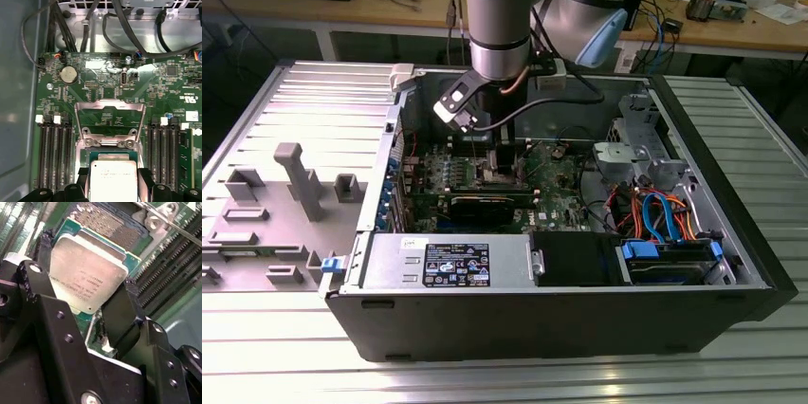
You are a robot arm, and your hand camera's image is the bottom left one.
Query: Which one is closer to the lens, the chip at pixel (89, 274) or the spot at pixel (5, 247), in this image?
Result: The chip at pixel (89, 274).
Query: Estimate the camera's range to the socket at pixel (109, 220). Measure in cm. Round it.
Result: 17 cm.
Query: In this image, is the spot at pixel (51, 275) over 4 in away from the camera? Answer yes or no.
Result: Yes.
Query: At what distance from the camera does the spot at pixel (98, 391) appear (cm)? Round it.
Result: 7 cm.
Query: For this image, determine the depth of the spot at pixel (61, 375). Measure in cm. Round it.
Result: 7 cm.
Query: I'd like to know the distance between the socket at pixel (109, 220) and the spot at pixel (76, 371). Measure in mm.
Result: 119 mm.
